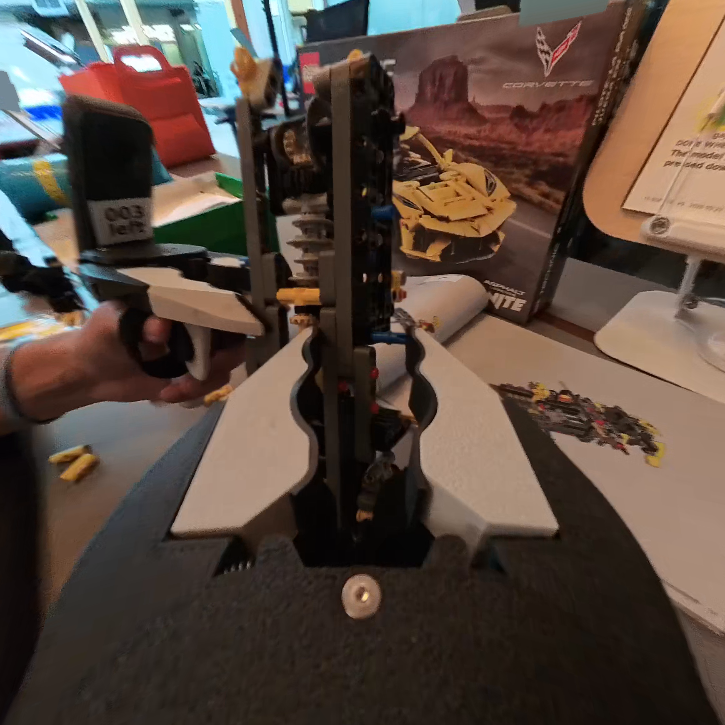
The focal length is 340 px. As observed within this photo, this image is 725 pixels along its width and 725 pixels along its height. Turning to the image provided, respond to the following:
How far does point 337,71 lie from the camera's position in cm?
11.4

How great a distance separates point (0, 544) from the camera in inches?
9.15

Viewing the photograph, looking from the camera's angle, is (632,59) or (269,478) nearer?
(269,478)

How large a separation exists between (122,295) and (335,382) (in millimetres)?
126

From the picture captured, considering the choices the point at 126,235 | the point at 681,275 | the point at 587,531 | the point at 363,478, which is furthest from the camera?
the point at 681,275

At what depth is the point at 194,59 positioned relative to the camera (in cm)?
496.7

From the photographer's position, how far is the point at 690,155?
0.807 ft

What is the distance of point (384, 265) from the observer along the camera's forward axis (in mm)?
138

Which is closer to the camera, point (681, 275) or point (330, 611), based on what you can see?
point (330, 611)

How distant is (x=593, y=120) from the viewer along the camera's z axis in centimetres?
26.7

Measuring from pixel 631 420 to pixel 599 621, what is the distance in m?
0.300

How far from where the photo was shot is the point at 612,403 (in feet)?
0.966

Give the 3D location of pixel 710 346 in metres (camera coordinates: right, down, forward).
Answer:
(0.343, -0.015, 0.326)

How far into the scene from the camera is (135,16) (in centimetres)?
459.2

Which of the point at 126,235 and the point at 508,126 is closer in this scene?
the point at 126,235

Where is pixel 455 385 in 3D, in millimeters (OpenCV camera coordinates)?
(27, 7, 99)

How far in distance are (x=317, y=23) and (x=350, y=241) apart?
1664mm

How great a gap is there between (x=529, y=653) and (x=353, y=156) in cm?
13.7

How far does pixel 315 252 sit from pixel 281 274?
0.022m

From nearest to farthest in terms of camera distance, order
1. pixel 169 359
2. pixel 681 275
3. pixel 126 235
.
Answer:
pixel 169 359, pixel 126 235, pixel 681 275

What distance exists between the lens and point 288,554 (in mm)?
58

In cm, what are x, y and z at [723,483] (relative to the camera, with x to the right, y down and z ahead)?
(25.7, 8.6, 23.4)

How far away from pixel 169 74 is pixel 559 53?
132.6cm
